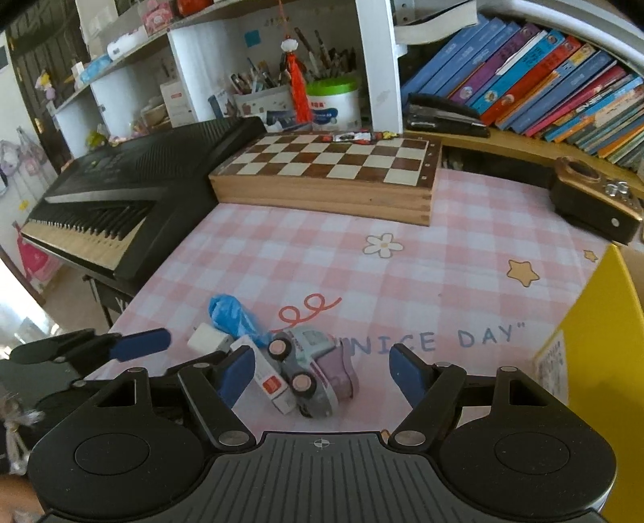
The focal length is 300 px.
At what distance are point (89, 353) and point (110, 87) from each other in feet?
2.936

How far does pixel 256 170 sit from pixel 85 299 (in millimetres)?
1776

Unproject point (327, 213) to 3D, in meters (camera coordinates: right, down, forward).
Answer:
(0.005, -0.074, 0.338)

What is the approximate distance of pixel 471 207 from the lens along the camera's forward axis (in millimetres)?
312

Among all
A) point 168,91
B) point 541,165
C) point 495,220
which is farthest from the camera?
point 168,91

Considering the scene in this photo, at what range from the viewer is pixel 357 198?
0.309 metres

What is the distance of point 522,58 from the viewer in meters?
0.271

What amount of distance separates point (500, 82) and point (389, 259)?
33.9 cm

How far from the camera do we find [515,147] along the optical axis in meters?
0.336

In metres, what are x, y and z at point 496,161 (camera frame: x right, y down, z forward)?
(0.253, -0.171, 0.366)

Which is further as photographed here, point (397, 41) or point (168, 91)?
point (168, 91)

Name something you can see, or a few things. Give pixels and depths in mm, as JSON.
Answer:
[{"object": "toy car", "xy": [310, 372], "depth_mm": 167}]

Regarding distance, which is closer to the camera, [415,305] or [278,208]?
[415,305]

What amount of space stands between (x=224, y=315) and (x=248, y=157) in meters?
0.258

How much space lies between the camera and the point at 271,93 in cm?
53.9

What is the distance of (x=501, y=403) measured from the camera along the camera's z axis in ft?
0.198

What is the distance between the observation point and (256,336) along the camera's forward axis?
0.715ft

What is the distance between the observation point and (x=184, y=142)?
0.477 meters
